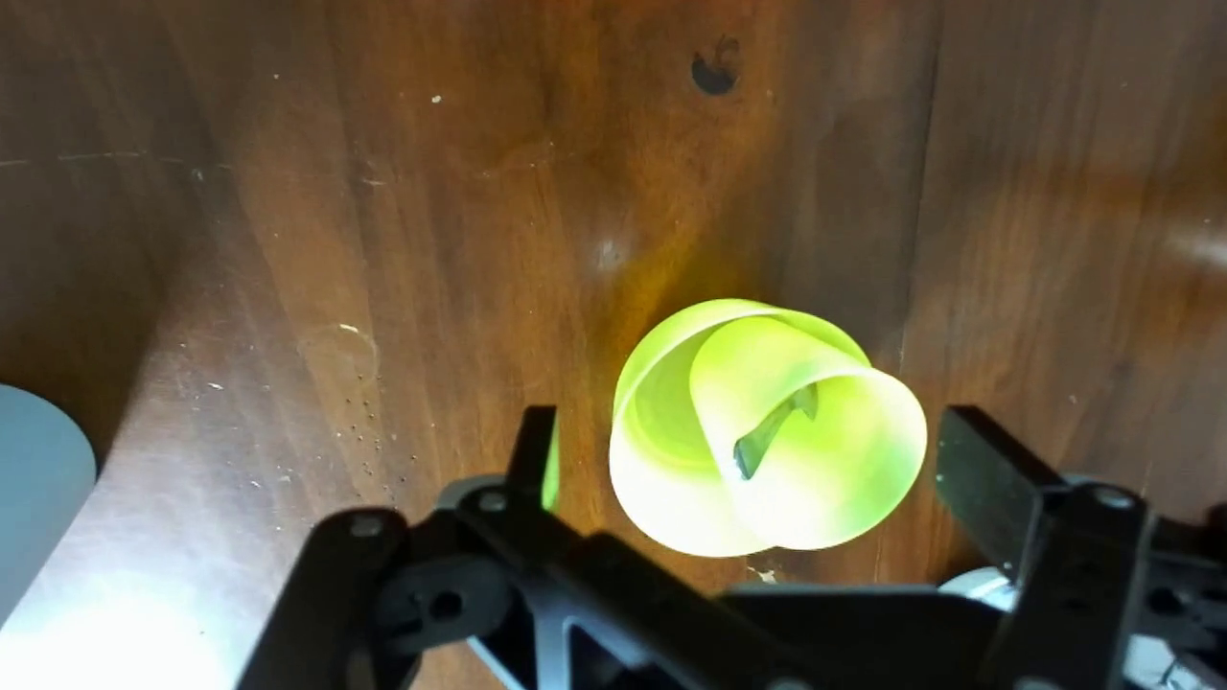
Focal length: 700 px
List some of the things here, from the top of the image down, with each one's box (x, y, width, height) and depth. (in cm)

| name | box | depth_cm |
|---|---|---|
| yellow-green plastic cup | [610, 299, 317, 258] | 30.7 |
| gray cylinder | [0, 384, 97, 241] | 25.8 |

